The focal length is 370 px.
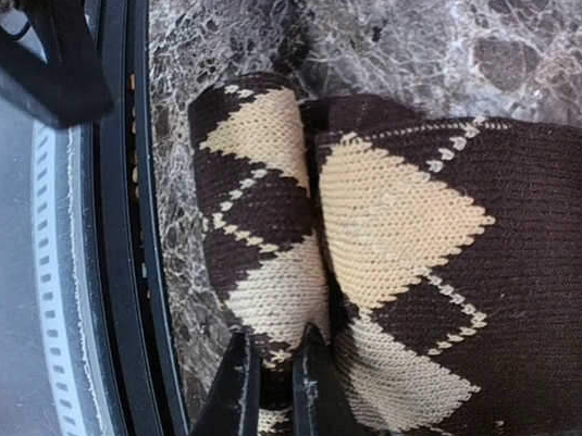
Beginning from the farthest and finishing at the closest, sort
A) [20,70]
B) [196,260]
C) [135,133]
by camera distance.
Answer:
[135,133], [196,260], [20,70]

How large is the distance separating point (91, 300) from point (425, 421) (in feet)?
0.509

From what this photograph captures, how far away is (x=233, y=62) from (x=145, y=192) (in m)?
0.063

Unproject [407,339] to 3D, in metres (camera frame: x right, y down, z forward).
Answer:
(0.024, 0.025, 0.071)

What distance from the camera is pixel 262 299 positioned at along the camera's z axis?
72mm

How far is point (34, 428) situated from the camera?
8.03 inches

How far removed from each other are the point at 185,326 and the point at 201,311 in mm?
11

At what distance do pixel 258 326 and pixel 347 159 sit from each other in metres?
0.037

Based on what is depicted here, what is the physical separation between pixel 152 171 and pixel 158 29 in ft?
0.225

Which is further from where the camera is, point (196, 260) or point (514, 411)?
point (196, 260)

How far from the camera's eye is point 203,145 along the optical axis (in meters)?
0.083

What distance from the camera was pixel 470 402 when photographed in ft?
0.225

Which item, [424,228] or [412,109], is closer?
[424,228]

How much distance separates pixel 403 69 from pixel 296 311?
0.069 m

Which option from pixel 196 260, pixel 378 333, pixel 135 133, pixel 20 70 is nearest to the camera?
pixel 20 70

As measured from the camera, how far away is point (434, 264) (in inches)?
2.57

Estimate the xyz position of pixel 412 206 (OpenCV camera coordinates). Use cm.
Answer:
(2.2, -0.2, 6.5)

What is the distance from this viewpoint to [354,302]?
7.5 cm

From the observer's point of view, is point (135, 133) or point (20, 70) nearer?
point (20, 70)

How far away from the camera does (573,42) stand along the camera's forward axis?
69 millimetres

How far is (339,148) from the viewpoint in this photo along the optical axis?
7.1 cm

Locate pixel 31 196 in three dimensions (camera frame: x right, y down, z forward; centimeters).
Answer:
(-17.0, -1.4, 20.3)

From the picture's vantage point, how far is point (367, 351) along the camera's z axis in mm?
76
